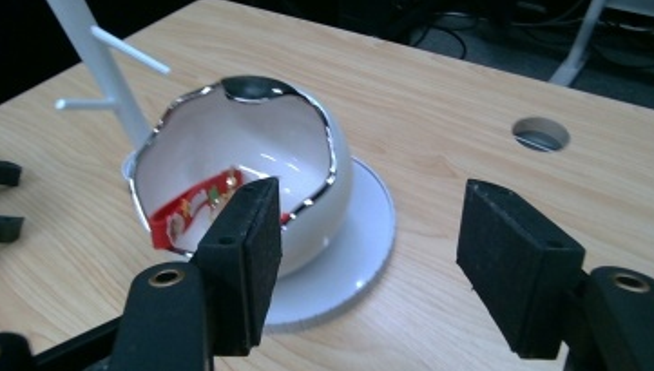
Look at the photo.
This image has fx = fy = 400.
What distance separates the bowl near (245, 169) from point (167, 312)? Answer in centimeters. roughly 24 cm
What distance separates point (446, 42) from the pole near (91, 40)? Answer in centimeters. roughly 164 cm
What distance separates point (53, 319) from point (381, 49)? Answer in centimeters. roughly 42 cm
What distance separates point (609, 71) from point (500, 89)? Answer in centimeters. roughly 147 cm
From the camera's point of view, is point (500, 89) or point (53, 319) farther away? point (500, 89)
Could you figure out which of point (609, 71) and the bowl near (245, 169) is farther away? point (609, 71)
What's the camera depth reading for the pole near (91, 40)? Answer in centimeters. roughly 27 cm
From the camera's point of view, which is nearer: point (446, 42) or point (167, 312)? point (167, 312)
